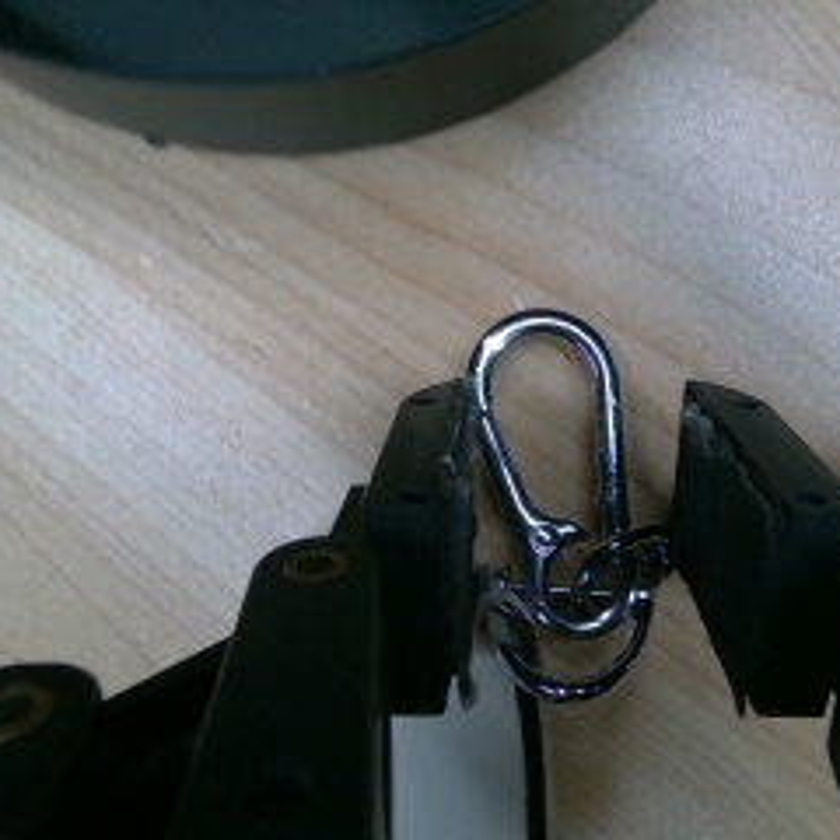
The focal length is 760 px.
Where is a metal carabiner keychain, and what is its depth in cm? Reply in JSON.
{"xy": [582, 610], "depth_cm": 10.6}
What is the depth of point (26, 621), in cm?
11.3
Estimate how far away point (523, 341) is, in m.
0.111
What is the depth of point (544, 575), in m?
0.104
